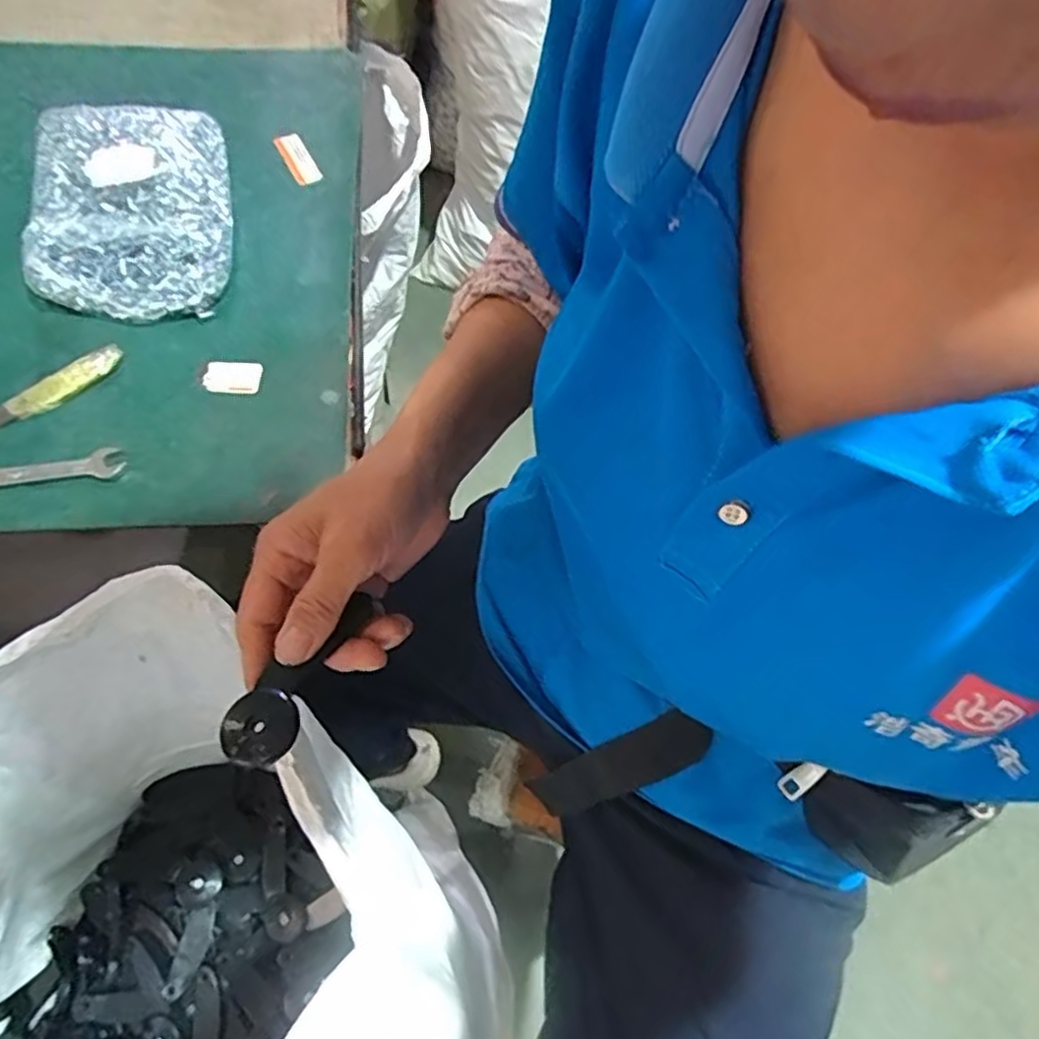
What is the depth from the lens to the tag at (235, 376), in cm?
55.3
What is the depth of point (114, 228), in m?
0.579
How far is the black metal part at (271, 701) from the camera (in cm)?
32.5
